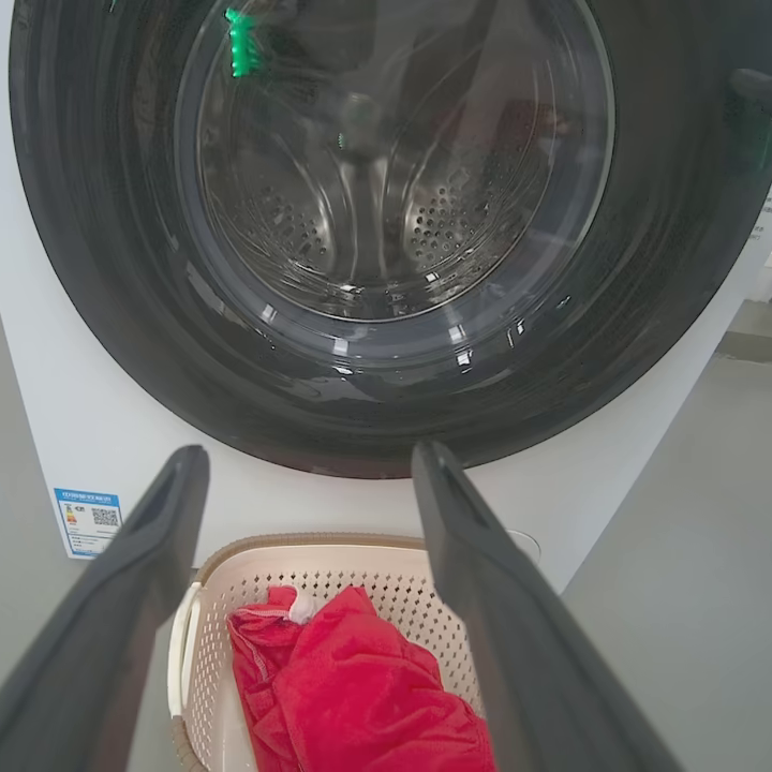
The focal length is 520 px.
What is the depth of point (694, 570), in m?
0.671
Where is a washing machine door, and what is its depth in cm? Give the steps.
Pixel: (106, 267)
Opposite edges: (42, 239), (743, 239)
Apparent span = 743 - 42 = 701 px
Physical span ≈ 45.3 cm
Depth = focal length · physical span / apparent span = 520 · 45.3 / 701 = 33.6 cm
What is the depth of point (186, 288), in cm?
39.4
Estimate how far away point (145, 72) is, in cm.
31.3
